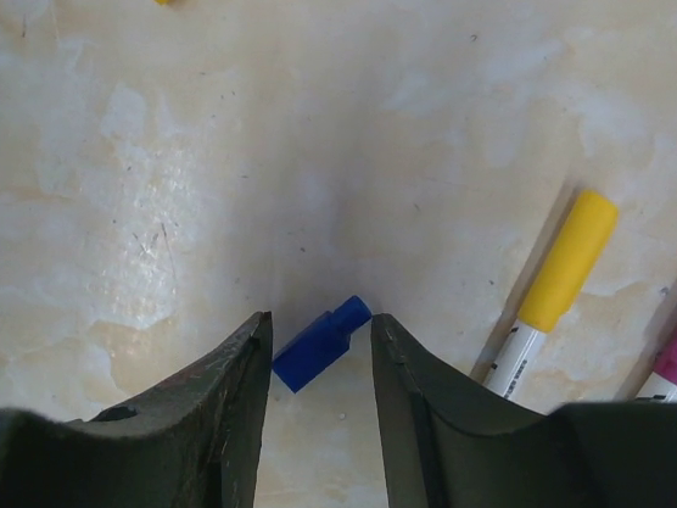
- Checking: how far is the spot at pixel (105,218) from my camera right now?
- About 15.3 centimeters.
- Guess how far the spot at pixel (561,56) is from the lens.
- About 13.8 centimeters.
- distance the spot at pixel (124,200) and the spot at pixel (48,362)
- About 6.4 centimeters.
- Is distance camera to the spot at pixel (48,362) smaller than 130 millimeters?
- No.
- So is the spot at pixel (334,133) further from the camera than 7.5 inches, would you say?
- No.
